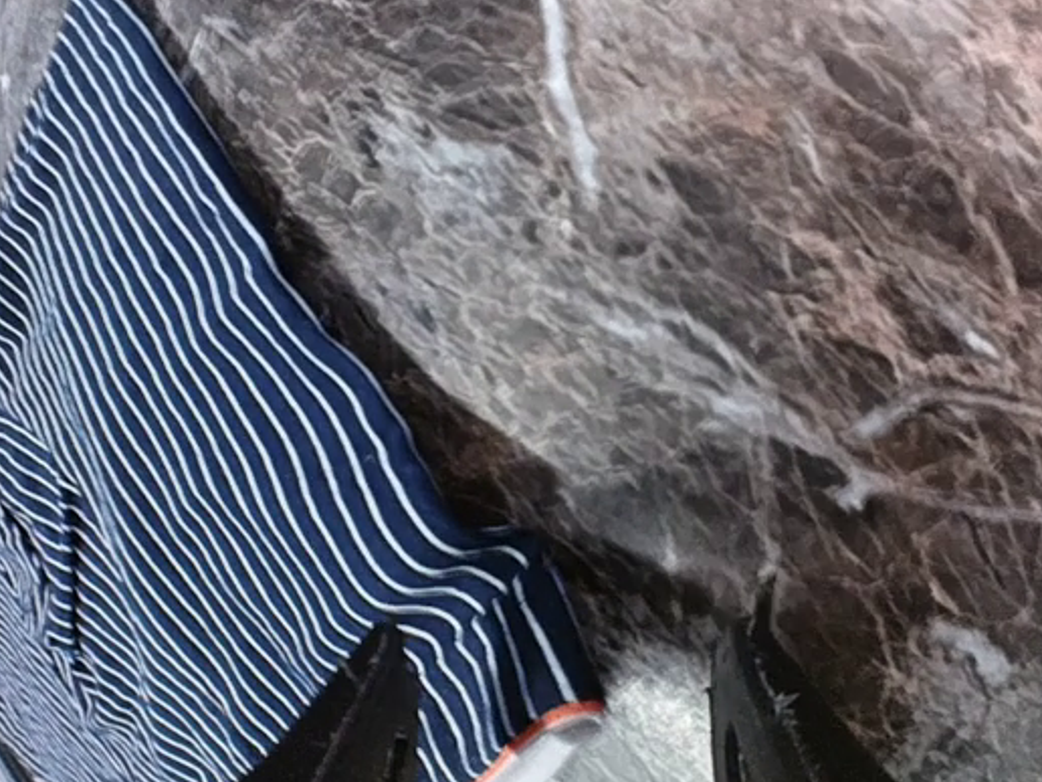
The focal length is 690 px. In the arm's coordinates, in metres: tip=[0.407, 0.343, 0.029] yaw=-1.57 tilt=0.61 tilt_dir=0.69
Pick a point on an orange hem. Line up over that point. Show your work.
Orange hem: at (586, 708)
Going straight down, the gripper lands at: (568, 685)
Offset right in the picture: about 0.003 m
Offset up in the picture: about -0.004 m
Picture right, in the arm's axes = (cos(yaw), sin(yaw)) = (cos(-1.57), sin(-1.57)) = (0.001, -1.000)
Picture up, in the arm's axes = (-sin(yaw), cos(yaw)) = (1.000, 0.001)
Move = offset right * picture right + offset up * picture up = 0.003 * (0.001, -1.000) + (-0.004) * (1.000, 0.001) = (-0.004, -0.003) m
Goal = tip + move = (0.407, 0.343) + (-0.004, -0.003) = (0.403, 0.340) m
Distance to move = sqrt((-0.004)^2 + (-0.003)^2) = 0.005 m
Lined up already (within 0.02 m)? 0.005 < 0.02, so yes
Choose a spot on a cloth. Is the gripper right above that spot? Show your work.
Cloth: at (186, 506)
Going straight down, the gripper lands at: (568, 685)
Offset right in the picture: about -0.099 m
Offset up in the picture: about 0.014 m
Picture right, in the arm's axes = (cos(yaw), sin(yaw)) = (cos(-1.57), sin(-1.57)) = (0.001, -1.000)
Picture up, in the arm's axes = (-sin(yaw), cos(yaw)) = (1.000, 0.001)
Move = offset right * picture right + offset up * picture up = -0.099 * (0.001, -1.000) + 0.014 * (1.000, 0.001) = (0.014, 0.099) m
Goal = tip + move = (0.407, 0.343) + (0.014, 0.099) = (0.421, 0.442) m
Distance to move = sqrt(0.014^2 + 0.099^2) = 0.100 m
Lined up (within 0.02 m)? 0.100 >= 0.02, so no
